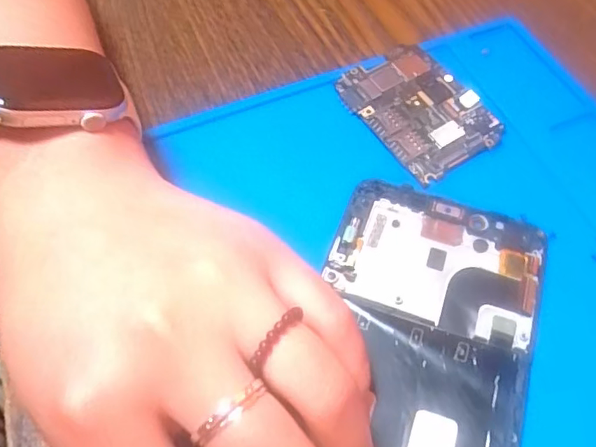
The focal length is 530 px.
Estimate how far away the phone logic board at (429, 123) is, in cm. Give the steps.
Endpoints: (359, 66), (456, 166)
True size ≈ 6.1 cm
Size in pixels = √((456 - 359)² + (166 - 66)²) = 139 px
Depth = focal length · true size / size in pixels = 530 · 6.1 / 139 = 23.3 cm
